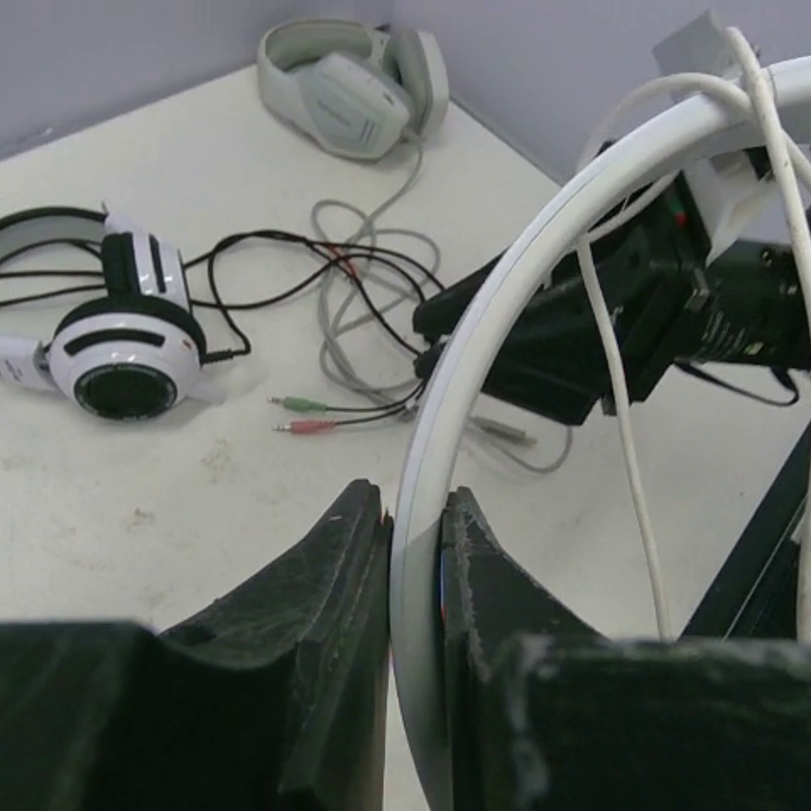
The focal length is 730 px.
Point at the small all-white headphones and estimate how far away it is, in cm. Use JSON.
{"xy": [352, 80], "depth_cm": 69.5}
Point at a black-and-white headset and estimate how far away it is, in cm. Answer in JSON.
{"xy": [124, 359], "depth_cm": 47.8}
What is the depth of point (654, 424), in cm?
68.6
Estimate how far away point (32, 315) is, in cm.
57.1
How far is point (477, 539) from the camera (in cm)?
10.7
